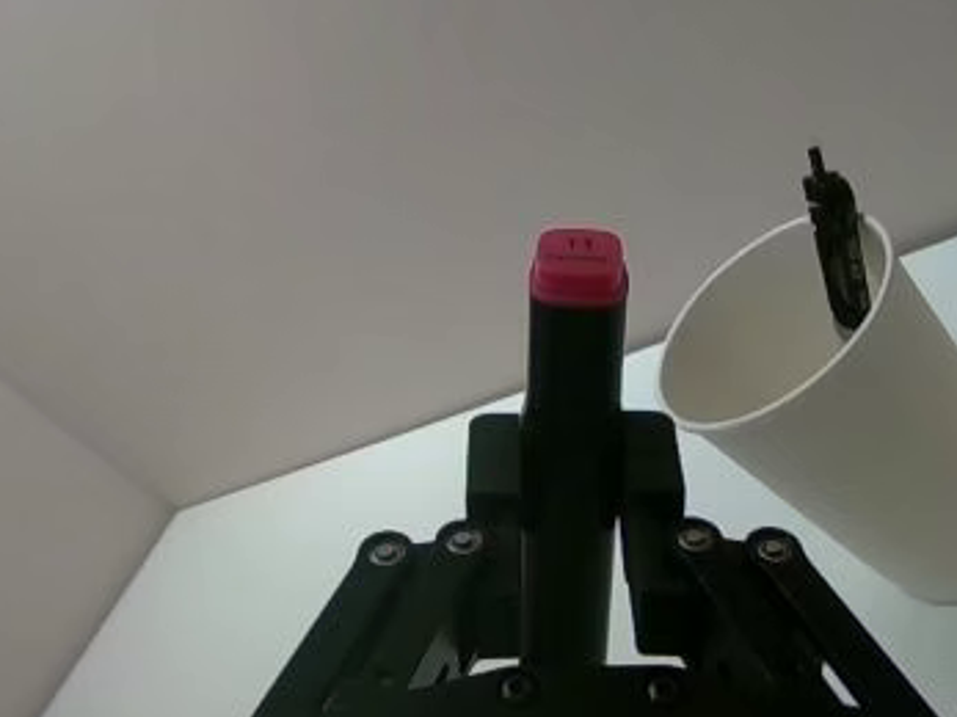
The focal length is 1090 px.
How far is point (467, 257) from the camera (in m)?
0.632
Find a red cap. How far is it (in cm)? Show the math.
Pixel: (577, 277)
Edges: (530, 268), (624, 268)
Span in pixels = 624 − 530 = 94 px
Actual span ≈ 1.3 cm
Distance from the camera = focal length × actual span ÷ span in pixels = 1090 × 1.3 ÷ 94 = 15.1 cm
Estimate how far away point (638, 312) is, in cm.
61.1
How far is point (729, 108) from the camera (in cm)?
49.3
